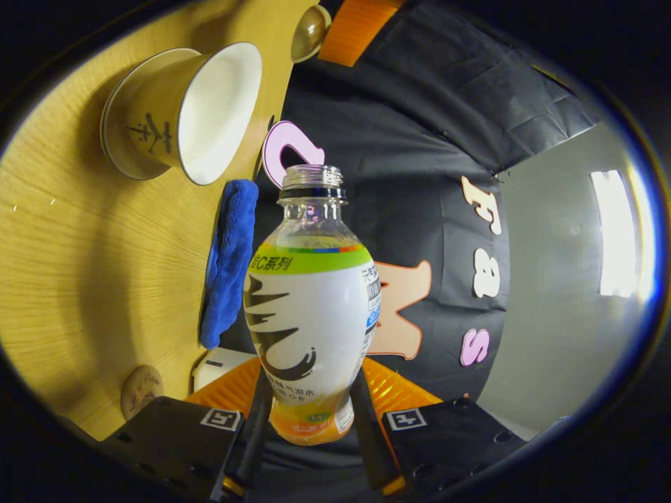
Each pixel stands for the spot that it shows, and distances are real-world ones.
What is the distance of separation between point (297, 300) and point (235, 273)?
1.036 feet

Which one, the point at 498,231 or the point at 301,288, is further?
the point at 498,231

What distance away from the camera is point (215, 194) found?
29.7 centimetres

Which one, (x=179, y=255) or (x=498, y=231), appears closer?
(x=179, y=255)

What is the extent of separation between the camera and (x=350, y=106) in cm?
83.8

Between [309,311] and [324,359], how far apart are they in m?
0.025

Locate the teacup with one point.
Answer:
(186, 112)

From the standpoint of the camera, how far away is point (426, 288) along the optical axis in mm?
781

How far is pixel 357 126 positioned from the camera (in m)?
0.866

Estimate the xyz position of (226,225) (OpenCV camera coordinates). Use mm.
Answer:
(-175, -49, 328)

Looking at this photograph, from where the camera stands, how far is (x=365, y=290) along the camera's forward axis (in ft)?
0.273

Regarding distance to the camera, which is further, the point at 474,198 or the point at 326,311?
the point at 474,198

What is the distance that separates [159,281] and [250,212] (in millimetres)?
226

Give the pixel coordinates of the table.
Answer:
(49, 251)

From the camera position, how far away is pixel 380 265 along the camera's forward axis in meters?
0.737

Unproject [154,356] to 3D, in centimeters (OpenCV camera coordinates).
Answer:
(-19.6, 13.2, 15.8)

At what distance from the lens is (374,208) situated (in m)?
0.804

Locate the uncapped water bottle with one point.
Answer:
(312, 307)

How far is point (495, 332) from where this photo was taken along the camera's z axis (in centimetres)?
89.6

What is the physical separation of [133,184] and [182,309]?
8.07 inches
